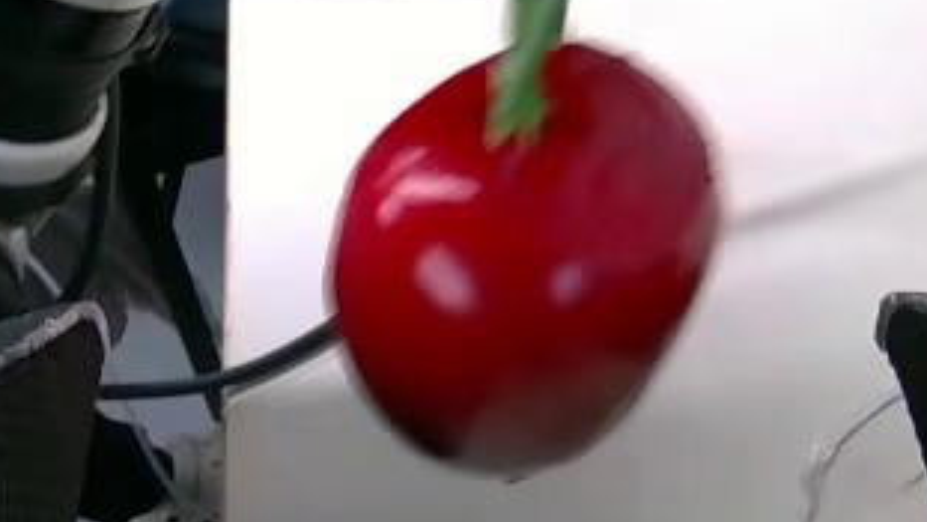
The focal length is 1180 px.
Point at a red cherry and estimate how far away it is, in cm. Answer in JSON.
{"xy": [520, 278], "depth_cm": 7.9}
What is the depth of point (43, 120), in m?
0.274
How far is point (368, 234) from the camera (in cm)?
8.4
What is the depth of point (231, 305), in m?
0.394
